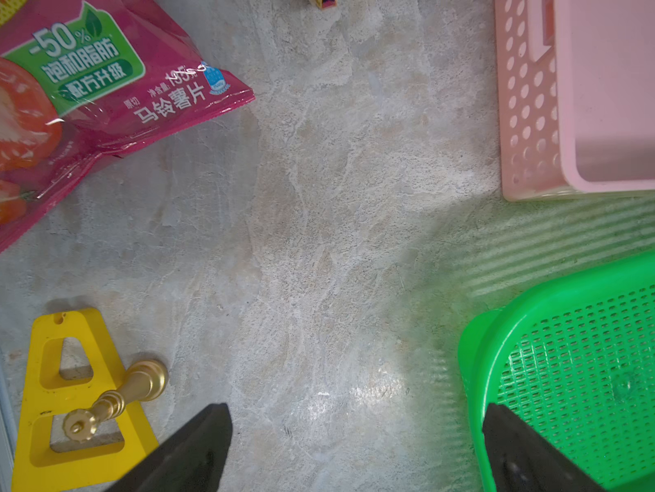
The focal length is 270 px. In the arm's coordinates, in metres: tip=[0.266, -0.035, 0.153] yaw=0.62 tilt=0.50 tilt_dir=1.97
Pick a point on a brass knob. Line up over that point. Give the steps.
Brass knob: at (116, 398)
Spot straight below the gripper: (339, 321)
Gap right in the image ≈ -0.149 m
Gap up in the image ≈ -0.036 m
Image right, in the arm's axes = (cos(yaw), sin(yaw)) = (cos(0.62), sin(0.62)) = (0.814, 0.581)
Image up, in the arm's axes = (-sin(yaw), cos(yaw)) = (-0.581, 0.814)
Move = gap right · image right + gap up · image up = -0.149 · (0.814, 0.581) + (-0.036) · (-0.581, 0.814) = (-0.100, -0.116) m
Target = tip + move = (0.266, -0.035) + (-0.100, -0.116) = (0.166, -0.151) m
Distance to move = √((-0.100)² + (-0.116)²) = 0.153 m
Lined up before the move (within 0.02 m)? 0.153 ≥ 0.02, so no
